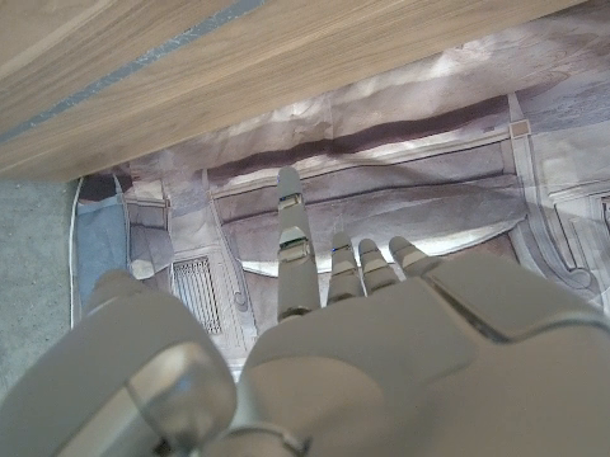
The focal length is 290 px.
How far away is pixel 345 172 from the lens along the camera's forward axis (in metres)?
0.520

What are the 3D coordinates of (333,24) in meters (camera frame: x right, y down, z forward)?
(0.036, -0.231, 0.354)

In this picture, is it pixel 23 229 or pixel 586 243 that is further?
pixel 23 229

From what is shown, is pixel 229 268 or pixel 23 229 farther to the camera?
pixel 23 229

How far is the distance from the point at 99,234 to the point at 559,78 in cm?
106.0

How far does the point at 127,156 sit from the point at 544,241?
34.36 inches

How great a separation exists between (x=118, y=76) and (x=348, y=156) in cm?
35.8

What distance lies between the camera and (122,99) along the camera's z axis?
0.449m

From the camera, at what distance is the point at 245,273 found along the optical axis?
0.600 meters

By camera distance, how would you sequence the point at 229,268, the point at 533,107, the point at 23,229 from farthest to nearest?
the point at 23,229, the point at 229,268, the point at 533,107

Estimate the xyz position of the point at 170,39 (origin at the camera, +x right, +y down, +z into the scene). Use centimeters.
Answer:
(-15.2, -19.7, 33.4)

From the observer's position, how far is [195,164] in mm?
663

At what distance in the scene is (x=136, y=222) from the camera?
31.21 inches

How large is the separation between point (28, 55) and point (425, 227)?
0.543 metres

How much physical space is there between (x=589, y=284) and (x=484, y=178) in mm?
199

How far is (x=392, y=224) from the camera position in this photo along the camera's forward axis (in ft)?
1.568

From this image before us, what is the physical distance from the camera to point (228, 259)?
67.5 centimetres

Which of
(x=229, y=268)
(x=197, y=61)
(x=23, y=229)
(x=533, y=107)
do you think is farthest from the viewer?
(x=23, y=229)

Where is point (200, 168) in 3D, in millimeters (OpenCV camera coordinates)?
(-234, -124, 653)

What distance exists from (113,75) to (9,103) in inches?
6.28

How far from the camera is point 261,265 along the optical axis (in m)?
0.568

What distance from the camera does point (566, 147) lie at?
1.401 ft

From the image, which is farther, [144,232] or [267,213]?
[144,232]
